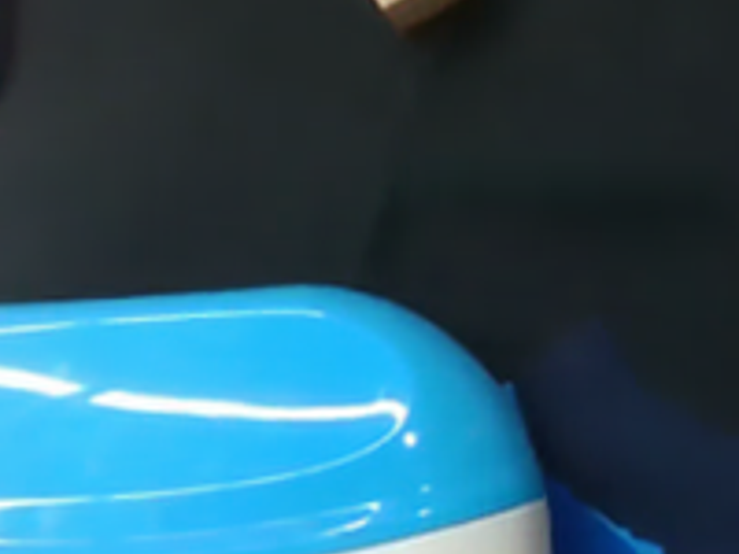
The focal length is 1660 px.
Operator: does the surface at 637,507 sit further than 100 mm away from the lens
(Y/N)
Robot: Y.
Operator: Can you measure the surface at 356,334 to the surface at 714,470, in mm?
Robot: 73
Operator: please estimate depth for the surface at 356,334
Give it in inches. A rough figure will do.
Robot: 12
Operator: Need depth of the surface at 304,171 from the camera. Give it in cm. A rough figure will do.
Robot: 33
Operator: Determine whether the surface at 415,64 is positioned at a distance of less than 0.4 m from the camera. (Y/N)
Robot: Y.
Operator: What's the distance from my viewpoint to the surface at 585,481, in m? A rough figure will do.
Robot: 0.32
